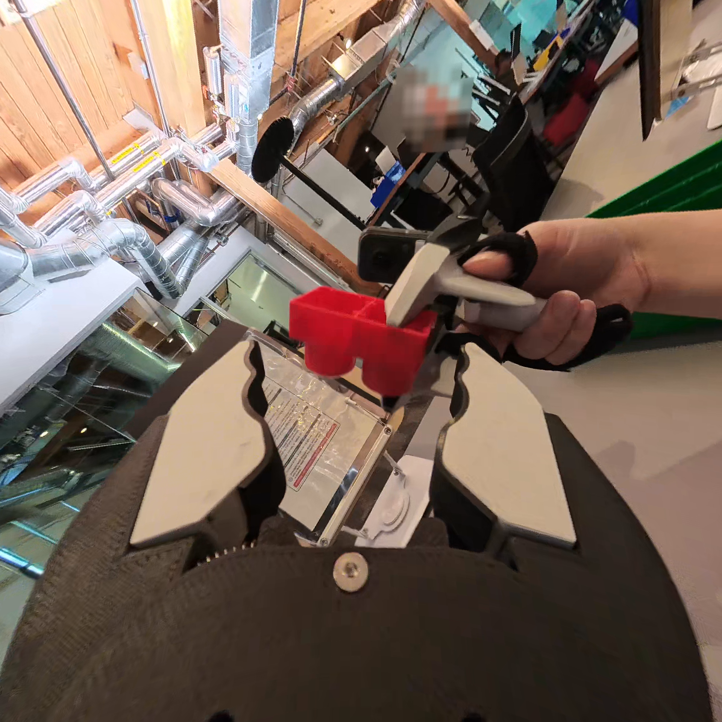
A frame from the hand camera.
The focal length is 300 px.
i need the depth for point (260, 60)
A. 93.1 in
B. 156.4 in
A
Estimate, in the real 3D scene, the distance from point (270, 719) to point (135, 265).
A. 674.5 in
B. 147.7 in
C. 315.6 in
B
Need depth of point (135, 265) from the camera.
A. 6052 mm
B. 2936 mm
B
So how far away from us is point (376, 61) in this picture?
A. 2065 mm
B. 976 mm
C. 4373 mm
C
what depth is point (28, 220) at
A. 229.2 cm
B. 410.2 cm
A
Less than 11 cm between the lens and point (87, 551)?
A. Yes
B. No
A
